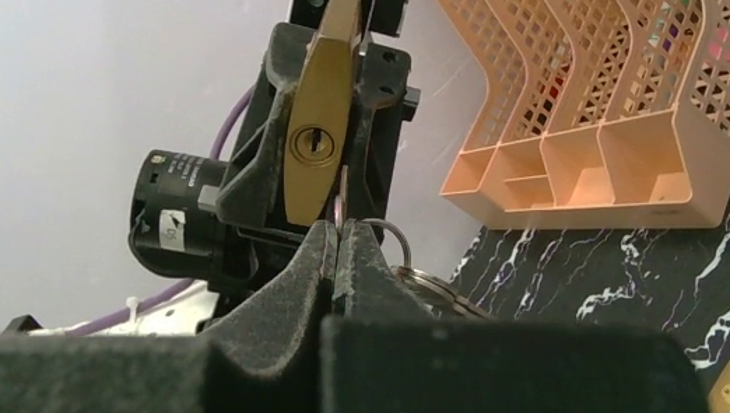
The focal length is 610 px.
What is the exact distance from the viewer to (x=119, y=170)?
2.385ft

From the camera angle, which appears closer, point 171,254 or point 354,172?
point 354,172

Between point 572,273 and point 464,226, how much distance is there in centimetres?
25.5

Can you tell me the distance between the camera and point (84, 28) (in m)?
0.69

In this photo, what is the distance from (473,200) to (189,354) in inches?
28.18

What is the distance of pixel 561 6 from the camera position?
660 mm

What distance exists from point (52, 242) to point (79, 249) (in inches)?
1.19

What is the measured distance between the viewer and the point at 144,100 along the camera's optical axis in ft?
2.37

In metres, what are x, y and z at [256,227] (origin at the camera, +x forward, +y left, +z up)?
(0.244, 0.043, -0.008)

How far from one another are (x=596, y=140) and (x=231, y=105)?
42.9 centimetres

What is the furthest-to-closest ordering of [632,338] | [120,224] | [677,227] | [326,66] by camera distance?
[120,224]
[677,227]
[326,66]
[632,338]

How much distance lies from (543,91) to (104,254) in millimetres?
579

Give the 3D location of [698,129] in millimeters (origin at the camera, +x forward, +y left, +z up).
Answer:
(502, -282, 65)

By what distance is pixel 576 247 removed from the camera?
644 millimetres

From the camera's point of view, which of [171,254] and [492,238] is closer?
[171,254]

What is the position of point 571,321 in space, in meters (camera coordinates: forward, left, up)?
(0.597, -0.201, -0.111)

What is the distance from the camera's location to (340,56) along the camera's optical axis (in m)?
0.17

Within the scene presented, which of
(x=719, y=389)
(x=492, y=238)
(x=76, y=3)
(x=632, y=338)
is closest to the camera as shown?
(x=632, y=338)

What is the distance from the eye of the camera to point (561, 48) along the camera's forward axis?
0.76 meters

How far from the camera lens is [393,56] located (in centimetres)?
28.4

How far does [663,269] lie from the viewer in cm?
53.6

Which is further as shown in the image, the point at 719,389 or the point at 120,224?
the point at 120,224

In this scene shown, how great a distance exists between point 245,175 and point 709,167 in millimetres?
443
